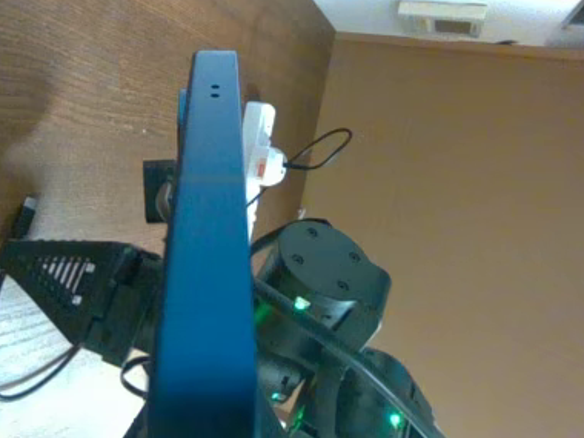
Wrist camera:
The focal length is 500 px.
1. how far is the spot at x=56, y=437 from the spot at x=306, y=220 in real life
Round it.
approximately 0.31 metres
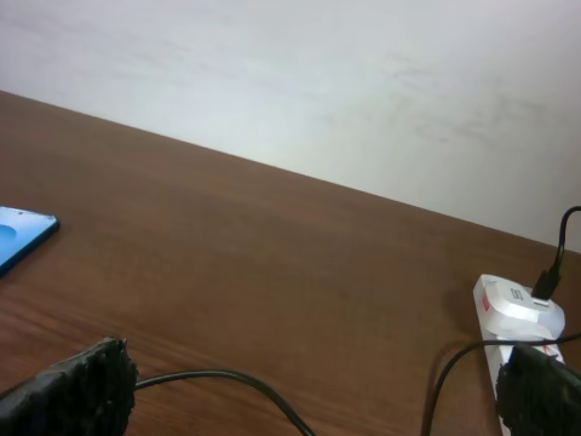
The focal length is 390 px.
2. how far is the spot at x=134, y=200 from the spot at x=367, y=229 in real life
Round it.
approximately 0.29 metres
